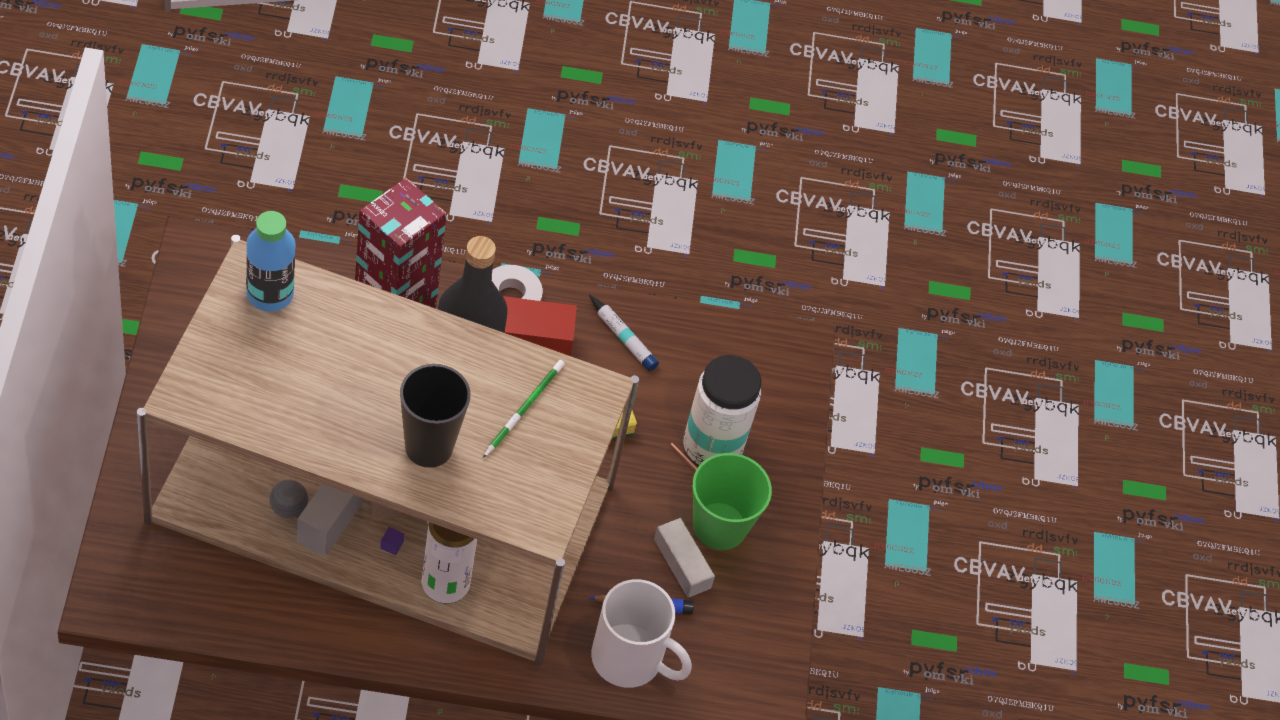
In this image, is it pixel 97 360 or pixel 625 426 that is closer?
pixel 625 426

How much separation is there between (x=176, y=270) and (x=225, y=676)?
64.7cm

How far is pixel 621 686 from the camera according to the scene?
107.47 inches

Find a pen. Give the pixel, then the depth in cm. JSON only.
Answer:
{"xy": [524, 407], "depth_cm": 263.3}

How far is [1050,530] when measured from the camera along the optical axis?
11.902 ft

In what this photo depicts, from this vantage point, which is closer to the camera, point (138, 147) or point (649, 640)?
point (649, 640)

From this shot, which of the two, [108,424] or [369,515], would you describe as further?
[108,424]

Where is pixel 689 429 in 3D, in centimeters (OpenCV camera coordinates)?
(5.6, 7.9, 286.9)

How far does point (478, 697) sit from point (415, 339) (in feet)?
1.282

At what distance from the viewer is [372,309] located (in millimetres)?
2685

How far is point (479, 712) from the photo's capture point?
131.98 inches

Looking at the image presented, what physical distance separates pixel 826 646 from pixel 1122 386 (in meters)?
0.664

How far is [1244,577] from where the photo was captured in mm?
3627

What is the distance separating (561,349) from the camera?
291.5 cm

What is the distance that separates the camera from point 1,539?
264.1cm

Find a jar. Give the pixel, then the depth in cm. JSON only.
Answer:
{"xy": [722, 408], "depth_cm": 279.3}

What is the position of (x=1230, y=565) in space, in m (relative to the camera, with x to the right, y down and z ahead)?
(0.852, 0.296, 3.635)

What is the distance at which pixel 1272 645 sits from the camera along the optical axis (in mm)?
3570

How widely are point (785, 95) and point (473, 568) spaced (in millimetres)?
1462
